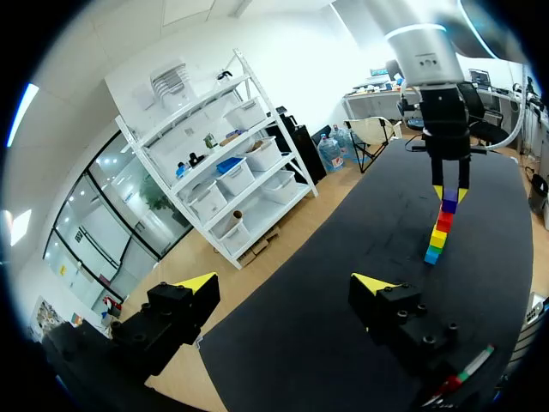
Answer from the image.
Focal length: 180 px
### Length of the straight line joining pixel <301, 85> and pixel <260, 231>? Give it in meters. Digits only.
1.927

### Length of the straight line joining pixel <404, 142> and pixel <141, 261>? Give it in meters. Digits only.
3.664

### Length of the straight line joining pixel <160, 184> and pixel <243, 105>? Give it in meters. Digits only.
0.872

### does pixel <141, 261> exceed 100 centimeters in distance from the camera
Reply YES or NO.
YES

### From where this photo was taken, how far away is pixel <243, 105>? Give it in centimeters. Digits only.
123.9

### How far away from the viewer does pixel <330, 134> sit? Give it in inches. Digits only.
82.6

